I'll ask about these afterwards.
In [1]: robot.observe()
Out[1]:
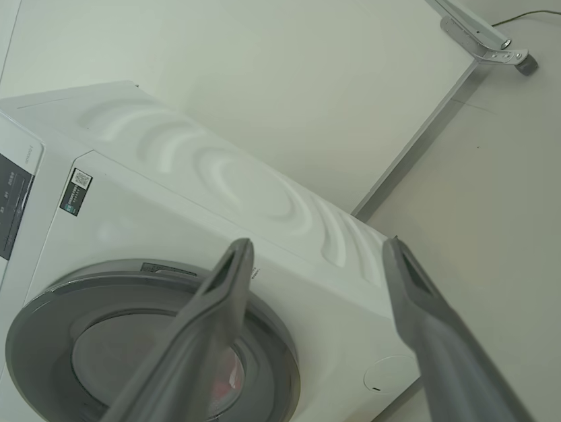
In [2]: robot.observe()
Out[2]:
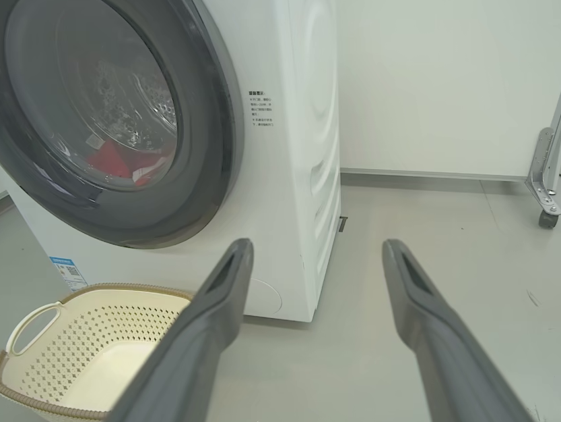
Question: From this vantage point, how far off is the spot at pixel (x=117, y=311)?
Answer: Around 23.7 inches.

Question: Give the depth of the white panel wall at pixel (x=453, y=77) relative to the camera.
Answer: Around 32.0 inches.

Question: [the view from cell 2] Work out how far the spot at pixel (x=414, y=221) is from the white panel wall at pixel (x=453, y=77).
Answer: Around 14.7 inches.

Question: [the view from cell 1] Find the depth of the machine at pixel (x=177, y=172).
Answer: Around 19.4 inches.

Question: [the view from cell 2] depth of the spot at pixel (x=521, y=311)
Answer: Around 22.3 inches.

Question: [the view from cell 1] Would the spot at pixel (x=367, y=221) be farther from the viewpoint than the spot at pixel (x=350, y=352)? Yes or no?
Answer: Yes.

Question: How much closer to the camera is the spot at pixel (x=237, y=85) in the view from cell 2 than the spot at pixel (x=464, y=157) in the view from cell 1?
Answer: 15.4 inches.

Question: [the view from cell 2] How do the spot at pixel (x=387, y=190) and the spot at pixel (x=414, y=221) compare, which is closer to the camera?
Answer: The spot at pixel (x=414, y=221).

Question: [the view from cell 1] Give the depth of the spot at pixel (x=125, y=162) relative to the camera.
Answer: Around 17.3 inches.

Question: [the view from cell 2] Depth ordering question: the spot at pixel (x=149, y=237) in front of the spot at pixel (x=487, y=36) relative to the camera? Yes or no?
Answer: Yes.

